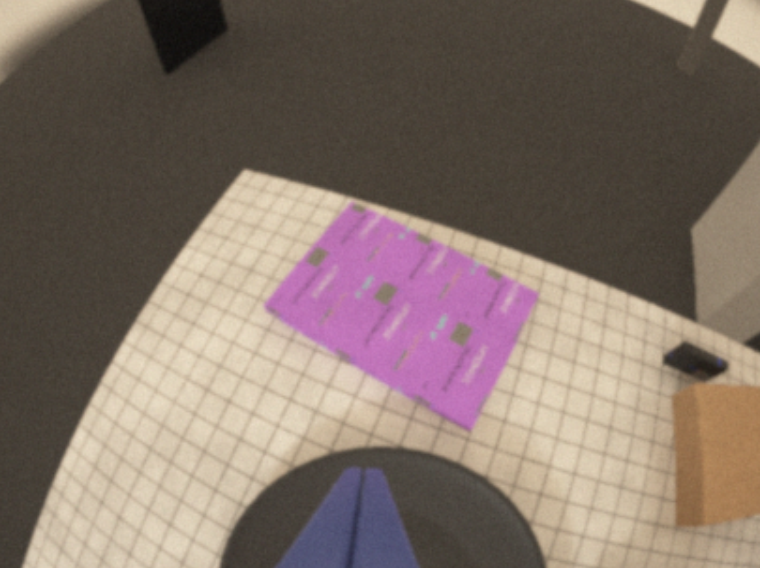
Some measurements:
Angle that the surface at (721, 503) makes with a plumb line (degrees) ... 90°
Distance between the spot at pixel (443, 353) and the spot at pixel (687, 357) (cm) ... 23 cm
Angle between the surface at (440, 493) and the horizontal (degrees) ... 20°
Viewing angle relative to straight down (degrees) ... 31°
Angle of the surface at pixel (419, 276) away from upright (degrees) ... 90°
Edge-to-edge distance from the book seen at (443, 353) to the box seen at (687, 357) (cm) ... 14 cm
